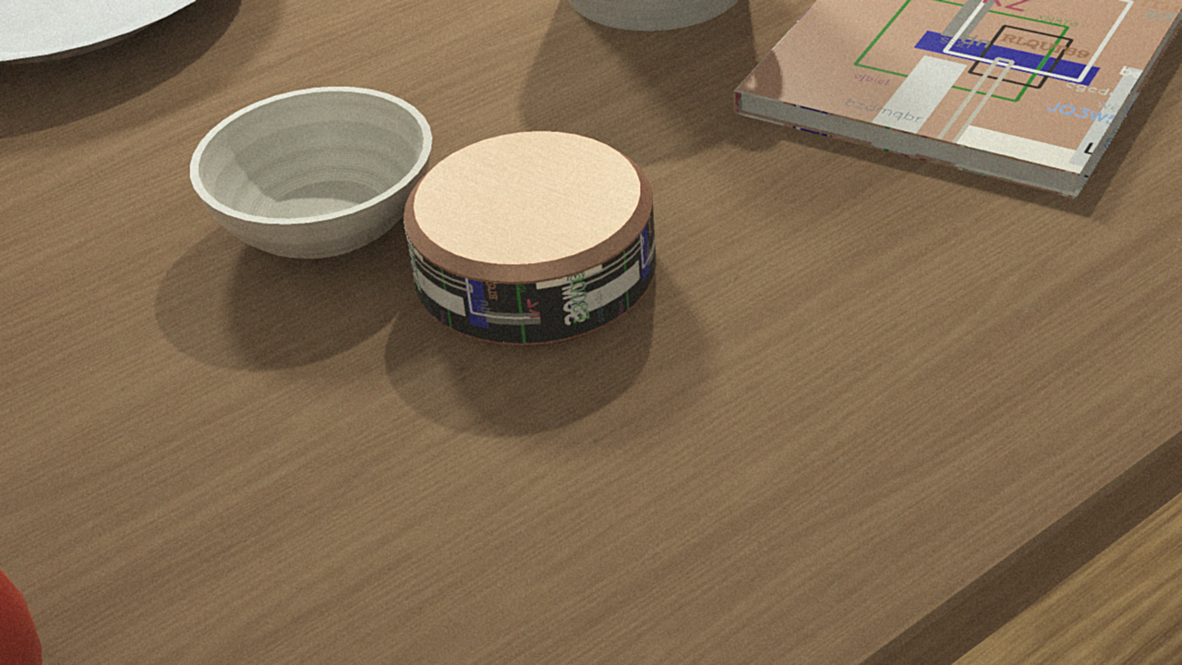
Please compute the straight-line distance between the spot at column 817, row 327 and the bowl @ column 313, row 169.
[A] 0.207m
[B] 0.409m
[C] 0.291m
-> A
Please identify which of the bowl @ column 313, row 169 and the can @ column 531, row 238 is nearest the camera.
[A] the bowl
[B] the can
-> B
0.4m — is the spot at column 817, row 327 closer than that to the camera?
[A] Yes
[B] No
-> B
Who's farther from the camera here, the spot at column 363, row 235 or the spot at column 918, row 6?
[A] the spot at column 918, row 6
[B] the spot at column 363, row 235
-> A
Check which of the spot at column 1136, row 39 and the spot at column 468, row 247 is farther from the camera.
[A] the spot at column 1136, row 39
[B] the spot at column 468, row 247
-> A
